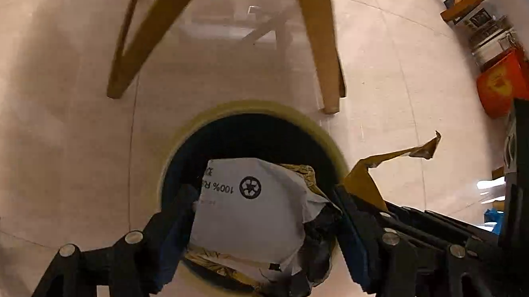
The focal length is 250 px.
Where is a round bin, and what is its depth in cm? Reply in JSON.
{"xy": [271, 132], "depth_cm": 33.3}
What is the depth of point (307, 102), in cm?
58.0
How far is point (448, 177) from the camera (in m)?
0.636
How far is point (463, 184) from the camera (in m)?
0.650
